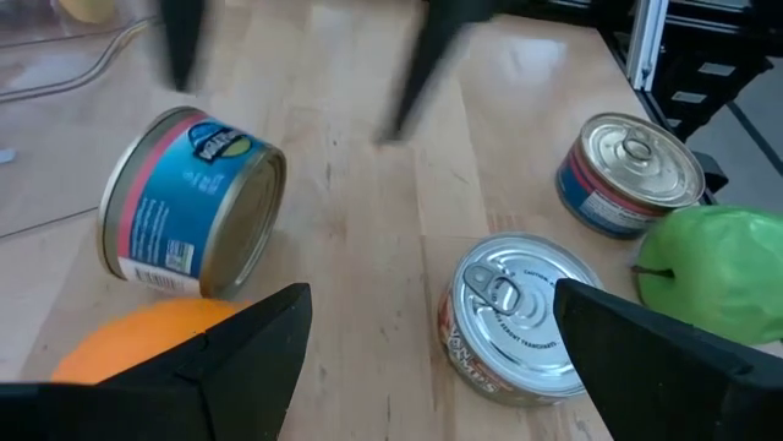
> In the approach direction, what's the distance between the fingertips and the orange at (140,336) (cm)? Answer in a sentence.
The orange at (140,336) lies ahead of the gripper tips, along the gripper axis, by 1 cm.
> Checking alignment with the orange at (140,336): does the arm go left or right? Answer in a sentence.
From the hand's current position, the orange at (140,336) is to the left.
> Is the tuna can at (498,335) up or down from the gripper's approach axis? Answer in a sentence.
In gripper coordinates, the vertical direction toward the tuna can at (498,335) is down.
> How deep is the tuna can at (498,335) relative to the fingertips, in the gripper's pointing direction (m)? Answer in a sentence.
Counting only the direction the gripper points, the tuna can at (498,335) is ahead of the jaw tips by 0.06 m.
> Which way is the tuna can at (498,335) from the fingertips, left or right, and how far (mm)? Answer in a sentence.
The TCP must translate sideways to align with the tuna can at (498,335), by 38 mm right.
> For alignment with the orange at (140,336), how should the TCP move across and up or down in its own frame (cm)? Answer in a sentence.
The in-plane displacement from the gripper axis to the orange at (140,336) amounts to 9 cm left and 2 cm down.
